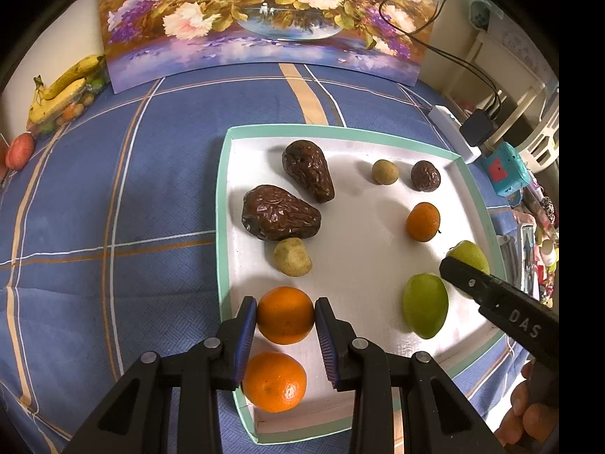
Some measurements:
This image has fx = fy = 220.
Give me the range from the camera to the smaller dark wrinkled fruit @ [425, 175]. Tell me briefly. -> Somewhere near 168 millimetres.
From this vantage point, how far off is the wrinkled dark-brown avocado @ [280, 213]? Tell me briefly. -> Around 132 millimetres.
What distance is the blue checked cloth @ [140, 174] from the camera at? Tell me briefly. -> Maybe 161 millimetres.
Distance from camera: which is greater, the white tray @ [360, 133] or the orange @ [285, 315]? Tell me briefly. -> The white tray is further away.
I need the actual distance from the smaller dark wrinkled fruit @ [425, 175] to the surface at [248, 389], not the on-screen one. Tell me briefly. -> Best guess: 227 millimetres.
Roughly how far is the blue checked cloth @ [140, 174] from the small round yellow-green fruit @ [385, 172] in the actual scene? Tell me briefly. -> Best guess: 225 millimetres.
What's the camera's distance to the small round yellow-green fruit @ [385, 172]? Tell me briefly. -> Looks like 167 millimetres.
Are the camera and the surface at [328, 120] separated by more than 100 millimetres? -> yes
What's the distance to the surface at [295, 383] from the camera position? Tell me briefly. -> 97 millimetres from the camera.
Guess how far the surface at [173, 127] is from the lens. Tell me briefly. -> It's about 181 millimetres away.
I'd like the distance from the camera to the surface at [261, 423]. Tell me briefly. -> Somewhere near 109 millimetres.
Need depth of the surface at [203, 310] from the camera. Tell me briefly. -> It's about 134 millimetres away.
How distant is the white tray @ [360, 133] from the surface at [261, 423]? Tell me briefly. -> Approximately 251 millimetres.
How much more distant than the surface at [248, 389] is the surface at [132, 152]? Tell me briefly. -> by 72 millimetres
